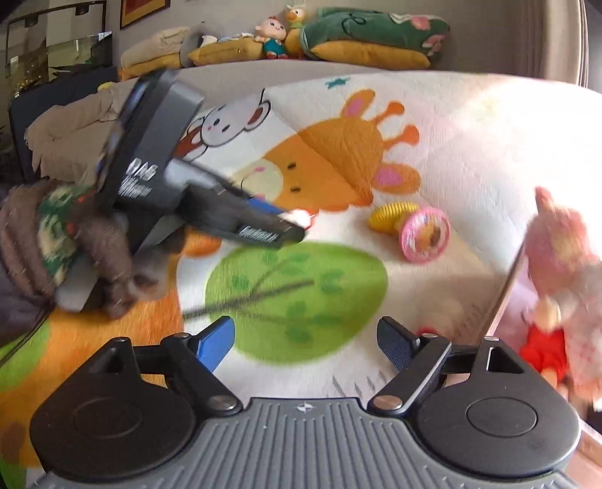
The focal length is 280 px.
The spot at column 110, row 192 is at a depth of 11.9 cm.
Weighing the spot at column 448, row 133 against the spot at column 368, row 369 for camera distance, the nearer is the spot at column 368, row 369.
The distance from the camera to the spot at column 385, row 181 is 34.4 cm.
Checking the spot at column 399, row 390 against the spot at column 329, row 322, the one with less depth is the spot at column 399, row 390.
